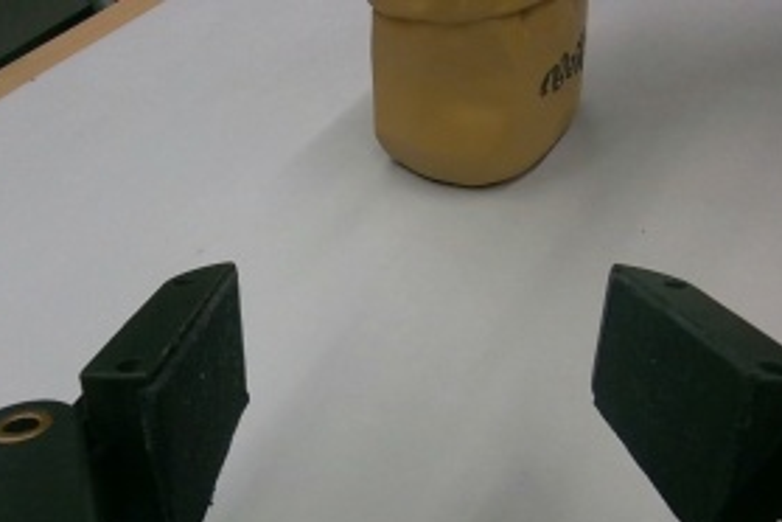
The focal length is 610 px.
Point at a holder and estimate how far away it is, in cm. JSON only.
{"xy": [477, 85], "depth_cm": 19.5}
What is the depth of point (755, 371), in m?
0.074
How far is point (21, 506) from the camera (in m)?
0.061
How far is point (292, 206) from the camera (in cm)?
23.8
